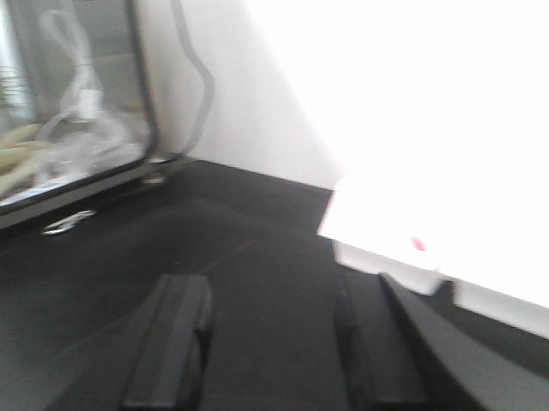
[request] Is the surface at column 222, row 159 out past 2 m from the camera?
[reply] No.
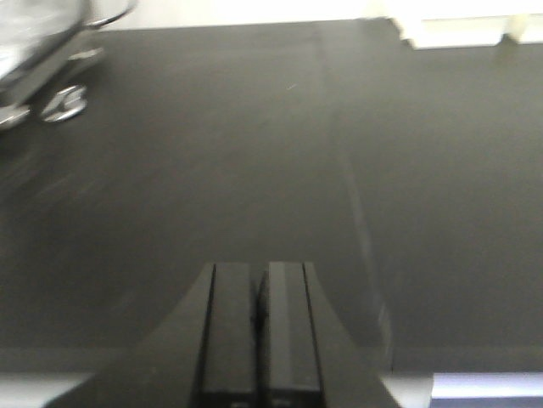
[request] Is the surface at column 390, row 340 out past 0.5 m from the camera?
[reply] No.
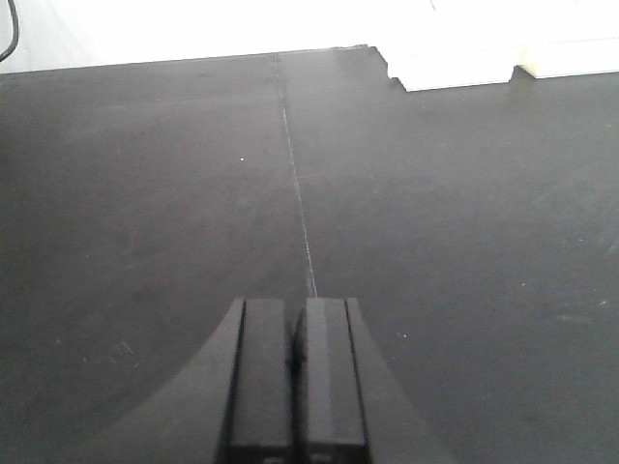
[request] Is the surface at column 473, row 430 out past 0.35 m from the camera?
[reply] No.
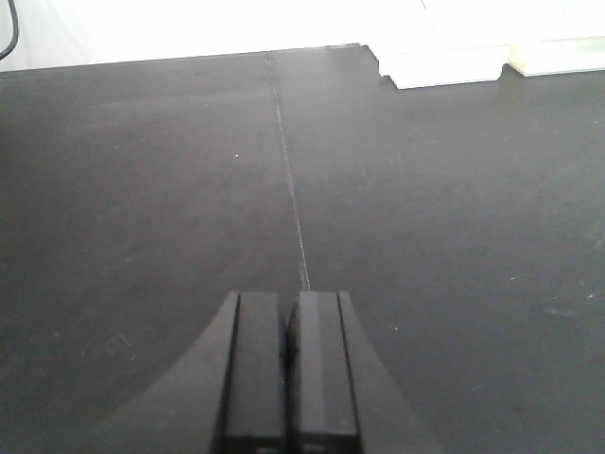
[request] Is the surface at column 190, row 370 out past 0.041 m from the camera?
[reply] Yes.
